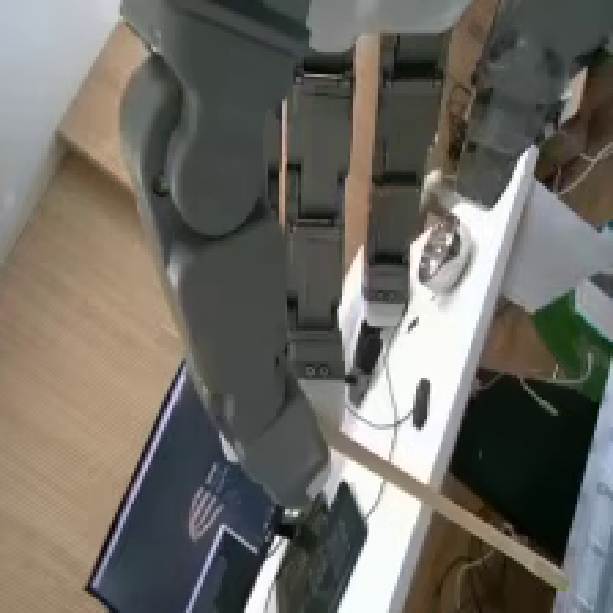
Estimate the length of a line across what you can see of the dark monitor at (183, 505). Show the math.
True size ~ 32.3 cm
Edges: (129, 482), (268, 541)
Size in the image = sqrt((268 - 129)**2 + (541 - 482)**2) = 151 px
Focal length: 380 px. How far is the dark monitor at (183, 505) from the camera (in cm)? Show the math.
Depth = focal length * true size / size in the image = 380 * 32.3 / 151 = 81.3 cm
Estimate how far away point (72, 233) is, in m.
2.464
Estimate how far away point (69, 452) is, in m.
2.353
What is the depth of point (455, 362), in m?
0.563
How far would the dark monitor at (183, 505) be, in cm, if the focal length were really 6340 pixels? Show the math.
Depth = focal length * true size / size in the image = 6340 * 32.3 / 151 = 1356.2 cm
